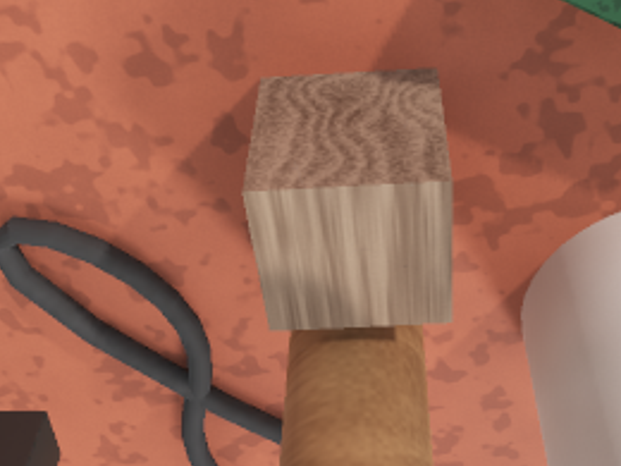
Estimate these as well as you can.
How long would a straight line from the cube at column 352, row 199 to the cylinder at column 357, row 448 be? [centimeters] 5.2 centimeters
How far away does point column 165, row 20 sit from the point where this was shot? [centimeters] 18.2 centimeters
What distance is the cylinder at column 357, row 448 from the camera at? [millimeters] 179 millimeters
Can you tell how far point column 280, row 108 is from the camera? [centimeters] 18.1 centimeters
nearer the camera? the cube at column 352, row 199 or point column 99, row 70 The cube at column 352, row 199
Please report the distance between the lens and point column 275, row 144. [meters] 0.172 meters
